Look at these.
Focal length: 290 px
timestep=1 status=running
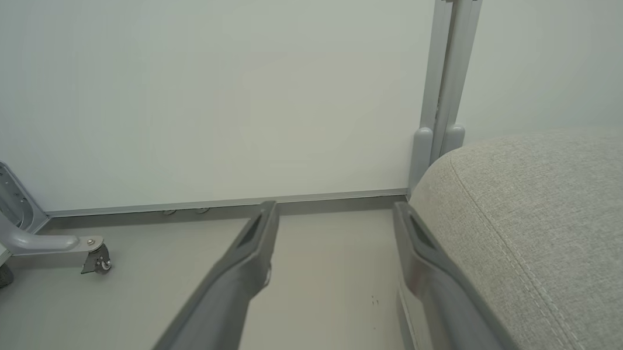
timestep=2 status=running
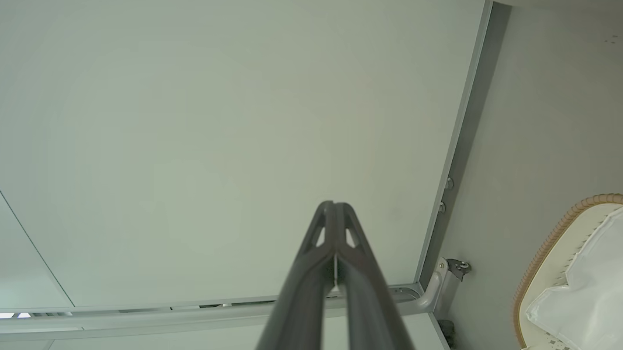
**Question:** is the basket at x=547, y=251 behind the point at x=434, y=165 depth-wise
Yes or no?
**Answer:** No

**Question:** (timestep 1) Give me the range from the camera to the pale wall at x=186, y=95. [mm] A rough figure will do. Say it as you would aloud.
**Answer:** Five hundred seventy-one millimetres

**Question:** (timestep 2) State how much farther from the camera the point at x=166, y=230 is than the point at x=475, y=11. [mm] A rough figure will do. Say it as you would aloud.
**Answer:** One hundred ninety millimetres

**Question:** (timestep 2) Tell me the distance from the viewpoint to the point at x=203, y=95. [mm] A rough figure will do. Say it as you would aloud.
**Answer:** Six hundred forty-four millimetres

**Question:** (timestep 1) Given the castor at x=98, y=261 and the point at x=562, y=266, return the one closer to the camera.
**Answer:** The point at x=562, y=266

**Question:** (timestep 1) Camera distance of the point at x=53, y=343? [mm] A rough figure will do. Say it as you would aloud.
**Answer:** Five hundred twenty-four millimetres

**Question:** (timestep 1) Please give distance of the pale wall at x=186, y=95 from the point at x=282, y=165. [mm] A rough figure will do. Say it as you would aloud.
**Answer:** Two hundred thirty-seven millimetres

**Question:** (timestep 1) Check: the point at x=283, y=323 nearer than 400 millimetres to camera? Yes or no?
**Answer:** No

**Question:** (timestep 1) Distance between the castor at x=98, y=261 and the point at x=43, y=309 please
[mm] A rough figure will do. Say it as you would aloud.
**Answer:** One hundred thirty-six millimetres

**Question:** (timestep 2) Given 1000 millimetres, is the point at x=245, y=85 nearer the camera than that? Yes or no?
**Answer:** Yes

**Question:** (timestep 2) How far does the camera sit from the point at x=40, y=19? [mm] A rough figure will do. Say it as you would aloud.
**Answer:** Five hundred thirty-six millimetres

